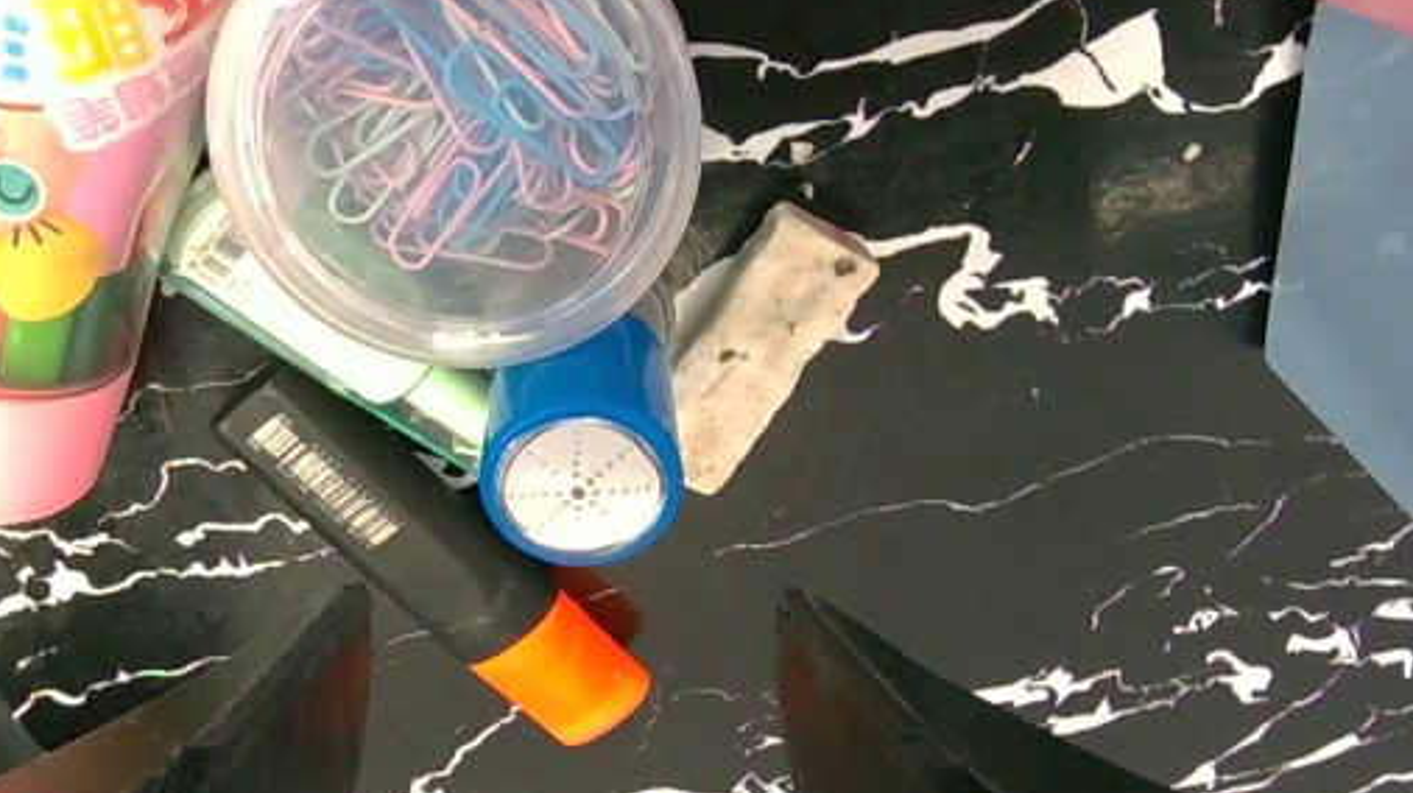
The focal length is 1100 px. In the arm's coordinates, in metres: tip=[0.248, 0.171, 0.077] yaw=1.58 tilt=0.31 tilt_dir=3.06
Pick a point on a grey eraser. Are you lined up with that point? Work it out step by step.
Grey eraser: pixel (769, 347)
Spot straight below the gripper: (563, 581)
Error right in the image ≈ 0.038 m
Error up in the image ≈ 0.011 m
Image right, in the arm's axes = (cos(yaw), sin(yaw)) = (cos(1.58), sin(1.58)) = (-0.009, 1.000)
Image up, in the arm's axes = (-sin(yaw), cos(yaw)) = (-1.000, -0.009)
Move = error right · image right + error up · image up = 0.038 · (-0.009, 1.000) + 0.011 · (-1.000, -0.009) = (-0.011, 0.038) m
New position = tip + move = (0.248, 0.171) + (-0.011, 0.038) = (0.237, 0.209) m
Length of the move = √((-0.011)² + 0.038²) = 0.040 m
Lined up (within 0.02 m)? 0.040 ≥ 0.02, so no
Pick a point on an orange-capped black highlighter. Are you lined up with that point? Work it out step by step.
Orange-capped black highlighter: pixel (442, 568)
Spot straight below the gripper: (563, 581)
Error right in the image ≈ -0.022 m
Error up in the image ≈ -0.036 m
Image right, in the arm's axes = (cos(yaw), sin(yaw)) = (cos(1.58), sin(1.58)) = (-0.009, 1.000)
Image up, in the arm's axes = (-sin(yaw), cos(yaw)) = (-1.000, -0.009)
Move = error right · image right + error up · image up = -0.022 · (-0.009, 1.000) + (-0.036) · (-1.000, -0.009) = (0.036, -0.022) m
New position = tip + move = (0.248, 0.171) + (0.036, -0.022) = (0.284, 0.149) m
Length of the move = √(0.036² + (-0.022)²) = 0.042 m
Lined up (within 0.02 m)? 0.042 ≥ 0.02, so no
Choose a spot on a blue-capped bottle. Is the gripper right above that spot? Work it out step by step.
Blue-capped bottle: pixel (582, 473)
Spot straight below the gripper: (563, 581)
Error right in the image ≈ 0.003 m
Error up in the image ≈ 0.019 m
Image right, in the arm's axes = (cos(yaw), sin(yaw)) = (cos(1.58), sin(1.58)) = (-0.009, 1.000)
Image up, in the arm's axes = (-sin(yaw), cos(yaw)) = (-1.000, -0.009)
Move = error right · image right + error up · image up = 0.003 · (-0.009, 1.000) + 0.019 · (-1.000, -0.009) = (-0.019, 0.003) m
New position = tip + move = (0.248, 0.171) + (-0.019, 0.003) = (0.229, 0.174) m
Length of the move = √((-0.019)² + 0.003²) = 0.019 m
Lined up (within 0.02 m)? 0.019 < 0.02, so yes
